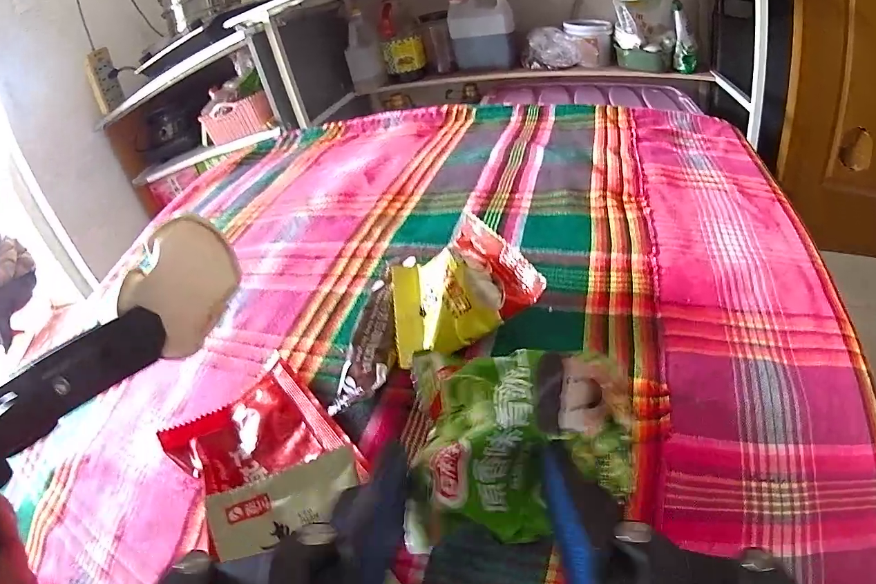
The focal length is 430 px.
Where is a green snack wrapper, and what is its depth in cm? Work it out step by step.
Location: (494, 408)
Opposite edges: (515, 351), (522, 541)
Span in pixels = √((522 − 515)² + (541 − 351)²) = 190 px
True span ≈ 5.5 cm
Distance from the camera = focal length × true span ÷ span in pixels = 430 × 5.5 ÷ 190 = 12.4 cm
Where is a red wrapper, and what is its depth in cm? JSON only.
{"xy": [479, 245], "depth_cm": 17.7}
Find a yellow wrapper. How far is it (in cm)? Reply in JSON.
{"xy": [440, 311], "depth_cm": 16.7}
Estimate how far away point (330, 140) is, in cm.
39.1
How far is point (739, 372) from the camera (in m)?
0.141
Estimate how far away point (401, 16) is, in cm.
84.9
